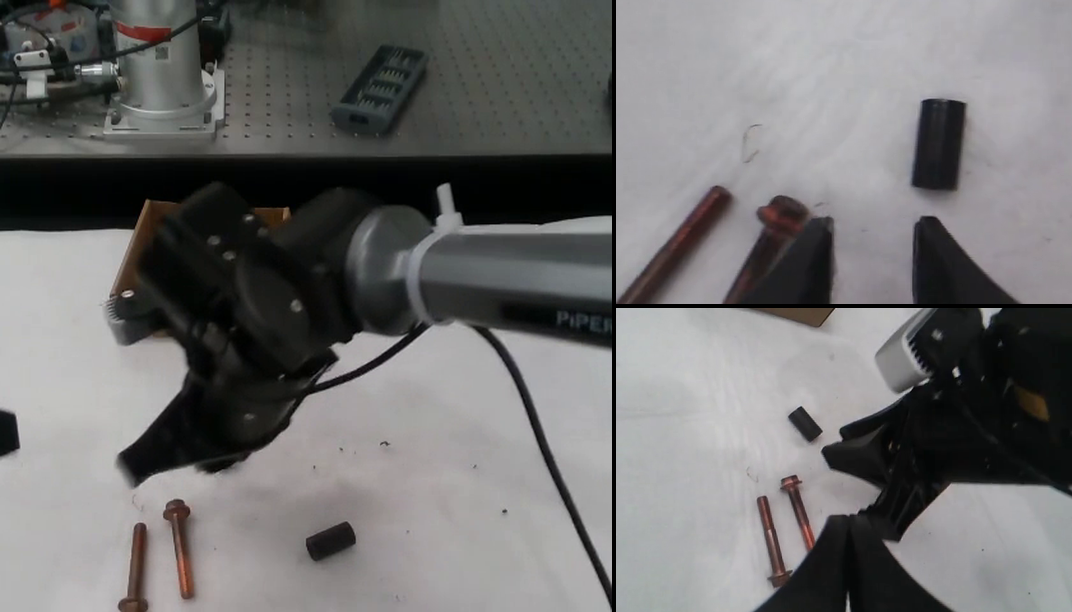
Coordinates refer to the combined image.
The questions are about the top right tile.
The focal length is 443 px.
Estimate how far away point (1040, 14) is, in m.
0.176
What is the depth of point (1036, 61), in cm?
17.6
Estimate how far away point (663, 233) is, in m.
0.180
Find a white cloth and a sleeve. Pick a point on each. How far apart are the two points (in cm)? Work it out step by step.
White cloth: pixel (986, 19), depth: about 17.7 cm
Sleeve: pixel (938, 144), depth: about 16.5 cm
Gap across the image: about 5.4 cm
Depth gap = 17.7 - 16.5 = 1.2 cm
Distance = sqrt(gap across the image^2 + depth gap^2) = sqrt(5.4^2 + 1.2^2) = 5.5 cm
